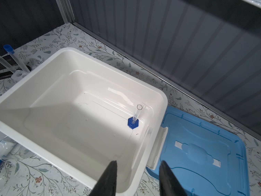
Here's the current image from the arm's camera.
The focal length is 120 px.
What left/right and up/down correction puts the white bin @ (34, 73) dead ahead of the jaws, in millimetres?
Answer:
left 247, up 18
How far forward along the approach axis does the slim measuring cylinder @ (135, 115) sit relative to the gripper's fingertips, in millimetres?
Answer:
242
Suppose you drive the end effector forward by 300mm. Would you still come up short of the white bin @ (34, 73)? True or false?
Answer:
False
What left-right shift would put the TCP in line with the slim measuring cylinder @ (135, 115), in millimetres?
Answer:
left 7
